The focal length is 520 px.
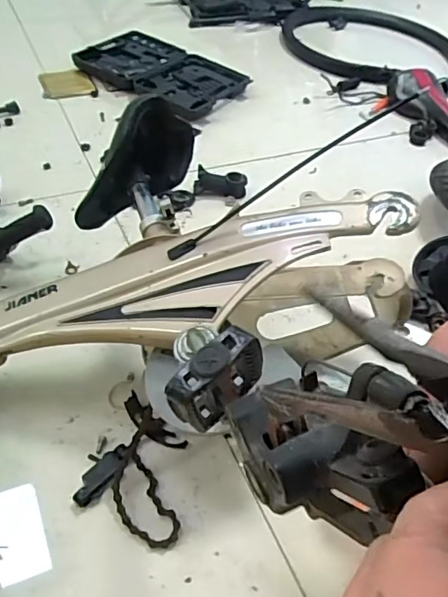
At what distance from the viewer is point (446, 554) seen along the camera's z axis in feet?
0.296

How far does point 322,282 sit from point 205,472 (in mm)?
269

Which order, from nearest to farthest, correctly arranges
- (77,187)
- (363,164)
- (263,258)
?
(263,258) → (77,187) → (363,164)

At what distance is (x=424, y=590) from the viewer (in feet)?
0.269

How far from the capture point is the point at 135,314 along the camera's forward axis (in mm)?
566

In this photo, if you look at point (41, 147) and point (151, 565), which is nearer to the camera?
point (151, 565)

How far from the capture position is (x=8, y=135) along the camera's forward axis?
1.026 metres

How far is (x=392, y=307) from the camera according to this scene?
2.351 ft

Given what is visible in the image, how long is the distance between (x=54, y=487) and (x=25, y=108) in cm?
87.3

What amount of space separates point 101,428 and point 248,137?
0.750 metres

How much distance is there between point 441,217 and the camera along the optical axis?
1.055m

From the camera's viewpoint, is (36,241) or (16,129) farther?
(16,129)

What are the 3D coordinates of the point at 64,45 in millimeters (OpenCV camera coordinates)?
(-490, -775, 1563)

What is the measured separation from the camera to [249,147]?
111.6 cm

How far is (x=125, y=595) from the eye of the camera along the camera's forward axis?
52.7 centimetres

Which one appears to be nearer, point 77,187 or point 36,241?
point 36,241

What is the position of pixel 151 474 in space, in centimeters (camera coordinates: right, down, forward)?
(-8.6, 20.8, 61.3)

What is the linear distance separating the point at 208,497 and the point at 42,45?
4.855ft

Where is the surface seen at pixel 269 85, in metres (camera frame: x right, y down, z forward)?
(0.111, -0.529, 1.304)

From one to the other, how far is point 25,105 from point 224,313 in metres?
0.867

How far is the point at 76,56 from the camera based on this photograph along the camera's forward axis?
1.222 meters

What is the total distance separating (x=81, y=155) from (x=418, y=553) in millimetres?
1046

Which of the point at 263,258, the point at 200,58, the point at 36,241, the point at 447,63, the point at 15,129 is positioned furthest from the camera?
the point at 447,63
